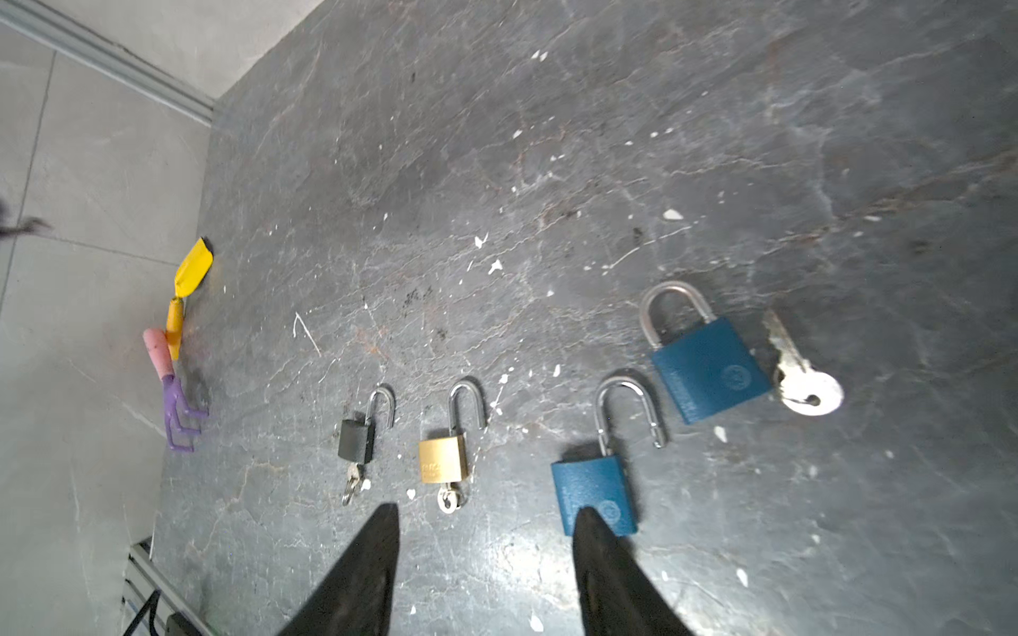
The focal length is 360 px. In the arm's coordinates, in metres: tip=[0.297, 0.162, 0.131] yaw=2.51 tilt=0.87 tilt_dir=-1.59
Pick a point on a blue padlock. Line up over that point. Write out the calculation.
Blue padlock: pixel (588, 482)
Going straight down, the gripper lands at: (601, 462)
Error right in the image: about -0.007 m
Error up in the image: about -0.010 m
Image right, in the arm's axes = (cos(yaw), sin(yaw)) = (cos(2.51), sin(2.51)) = (-0.807, 0.590)
Image up, in the arm's axes = (-sin(yaw), cos(yaw)) = (-0.590, -0.807)
Move = error right * image right + error up * image up = -0.007 * (-0.807, 0.590) + (-0.010) * (-0.590, -0.807) = (0.012, 0.004) m
Goal = tip + move = (0.297, 0.162) + (0.012, 0.004) = (0.309, 0.166) m
Distance to move = sqrt(0.012^2 + 0.004^2) = 0.013 m
Lined up already (within 0.02 m)? 0.013 < 0.02, so yes
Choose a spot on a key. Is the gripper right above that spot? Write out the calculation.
Key: pixel (355, 473)
Going straight down, the gripper lands at: (601, 462)
Error right in the image: about -0.205 m
Error up in the image: about -0.025 m
Image right, in the arm's axes = (cos(yaw), sin(yaw)) = (cos(2.51), sin(2.51)) = (-0.807, 0.590)
Image up, in the arm's axes = (-sin(yaw), cos(yaw)) = (-0.590, -0.807)
Move = error right * image right + error up * image up = -0.205 * (-0.807, 0.590) + (-0.025) * (-0.590, -0.807) = (0.180, -0.101) m
Goal = tip + move = (0.297, 0.162) + (0.180, -0.101) = (0.477, 0.061) m
Distance to move = sqrt(0.180^2 + (-0.101)^2) = 0.206 m
Lined up (within 0.02 m)? 0.206 >= 0.02, so no
